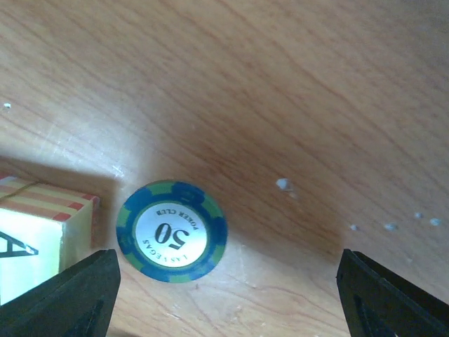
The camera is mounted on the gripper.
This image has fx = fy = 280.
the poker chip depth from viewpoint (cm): 9.7
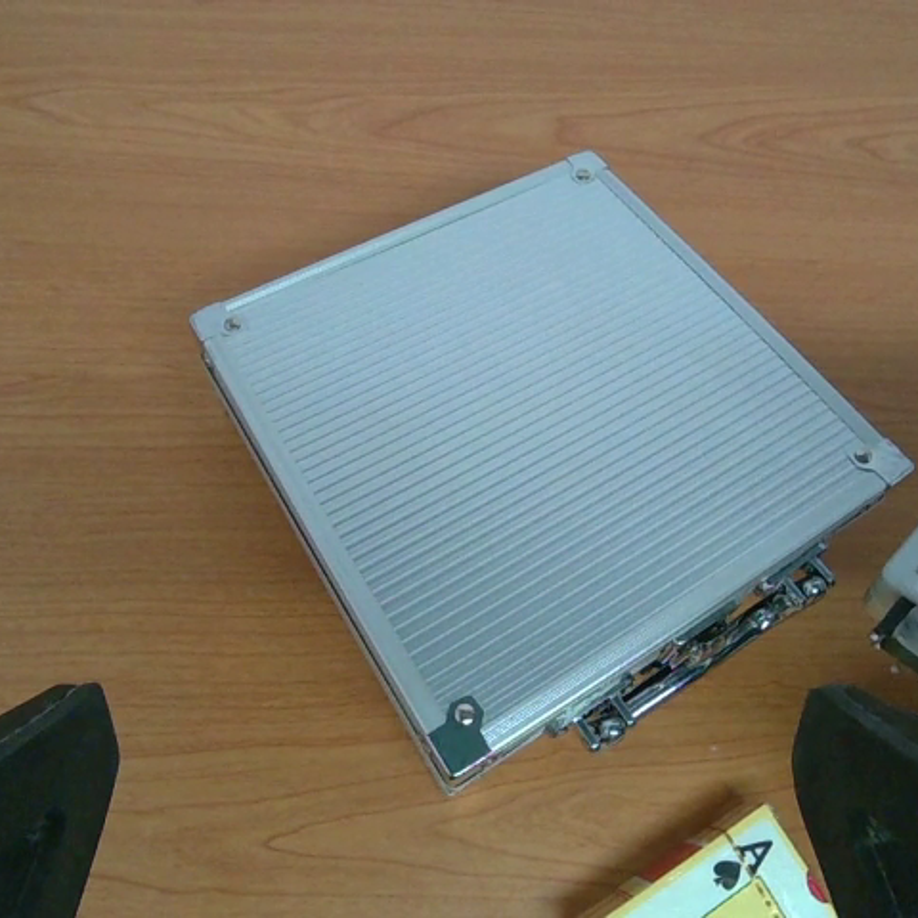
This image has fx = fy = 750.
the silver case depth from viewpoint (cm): 27.7
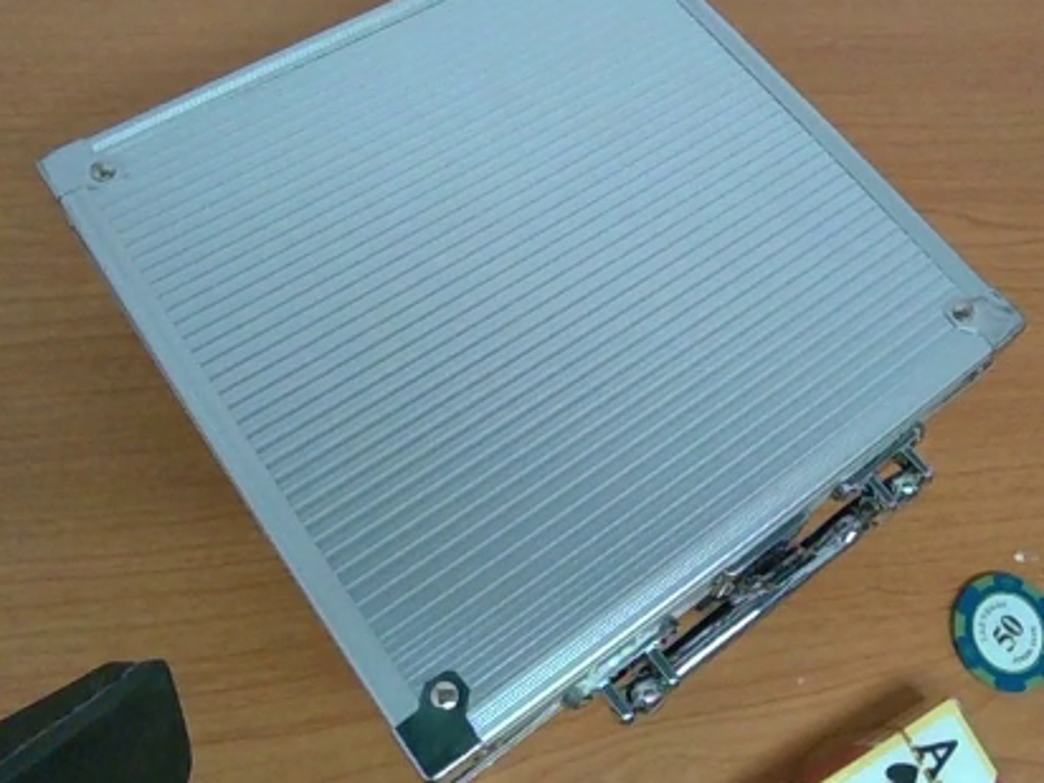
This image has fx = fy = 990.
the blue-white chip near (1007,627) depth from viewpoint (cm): 33.9
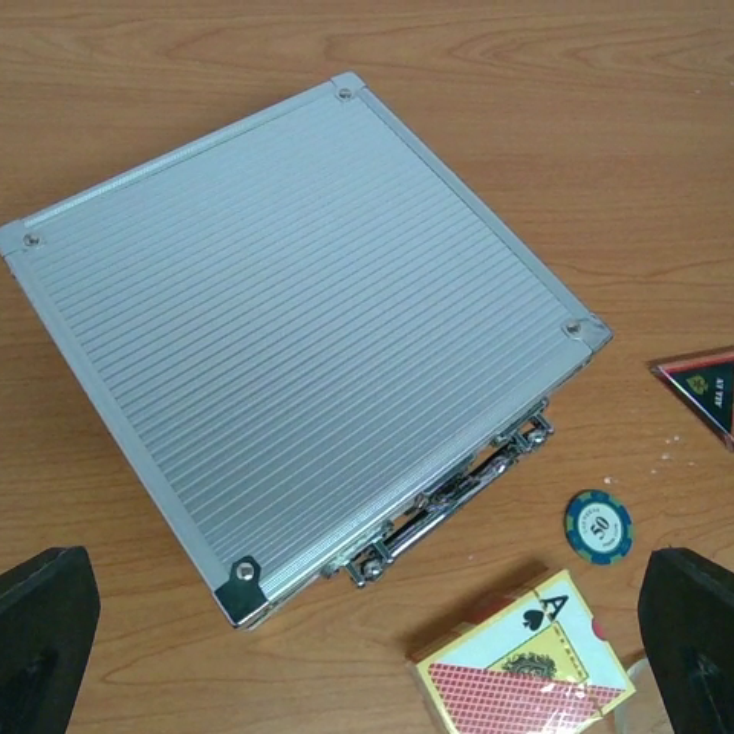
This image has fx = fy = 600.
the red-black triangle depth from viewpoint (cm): 36.9
